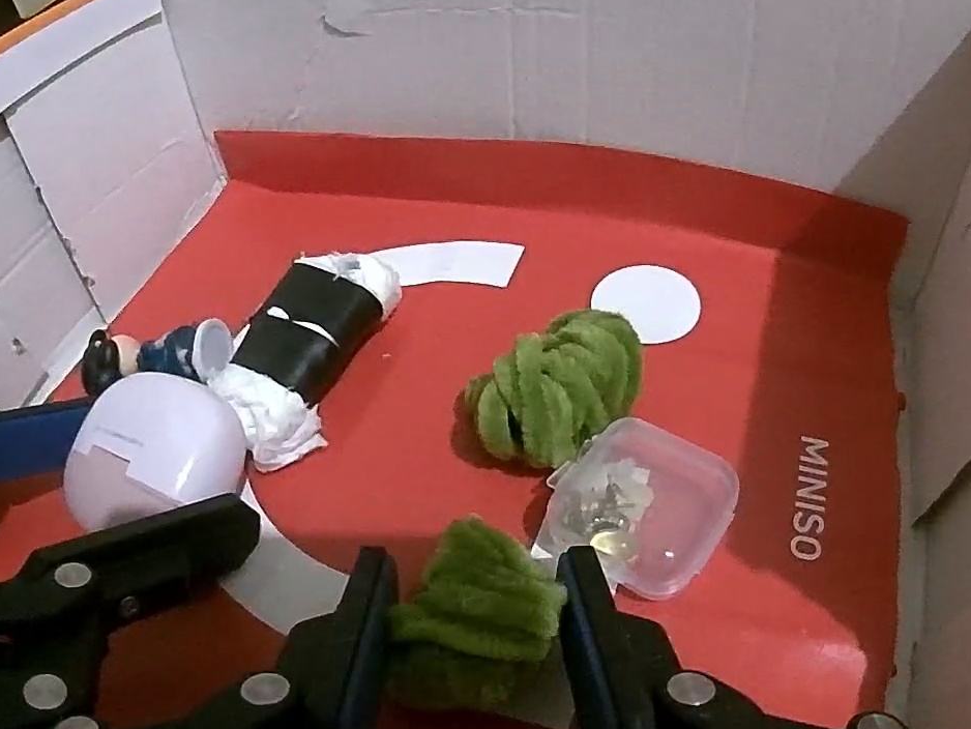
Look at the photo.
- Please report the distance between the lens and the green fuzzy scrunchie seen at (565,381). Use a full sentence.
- The distance from the camera to the green fuzzy scrunchie seen at (565,381) is 13.7 cm.
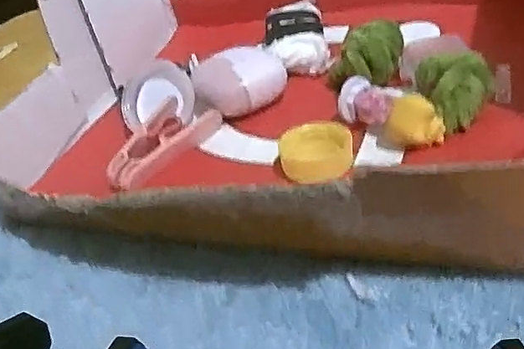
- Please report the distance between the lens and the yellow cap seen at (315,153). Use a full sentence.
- The distance from the camera to the yellow cap seen at (315,153) is 20.6 cm.
